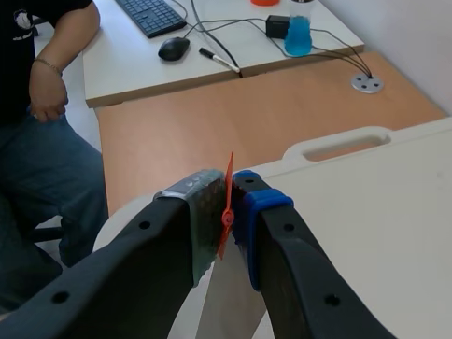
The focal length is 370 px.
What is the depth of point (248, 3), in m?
1.065
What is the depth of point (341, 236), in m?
0.325
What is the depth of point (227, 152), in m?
0.696
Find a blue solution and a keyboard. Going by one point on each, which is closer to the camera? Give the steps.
Blue solution: at (298, 42), depth ≈ 87.5 cm
Keyboard: at (155, 17), depth ≈ 99.0 cm
Comparison: 87.5 < 99.0
Closer: blue solution
